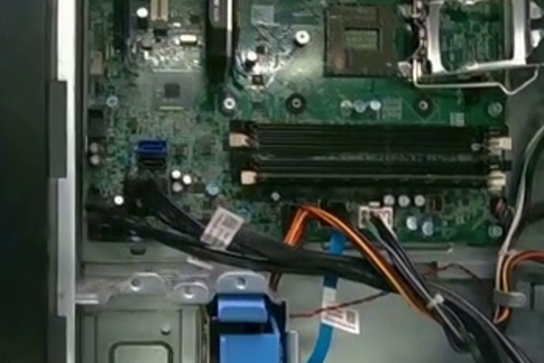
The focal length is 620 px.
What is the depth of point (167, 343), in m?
0.367
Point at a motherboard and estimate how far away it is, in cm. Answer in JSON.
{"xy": [272, 66], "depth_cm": 35.6}
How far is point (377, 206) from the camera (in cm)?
33.9
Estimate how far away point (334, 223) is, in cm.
31.7
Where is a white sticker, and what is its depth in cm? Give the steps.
Position in the image: (226, 223)
Opposite edges: (212, 247), (231, 213)
Span in pixels = sqrt((231 - 212)^2 + (247 - 213)^2) = 39 px
True span ≈ 1.9 cm
Distance = focal length * true span / span in pixels = 620 * 1.9 / 39 = 30.2 cm
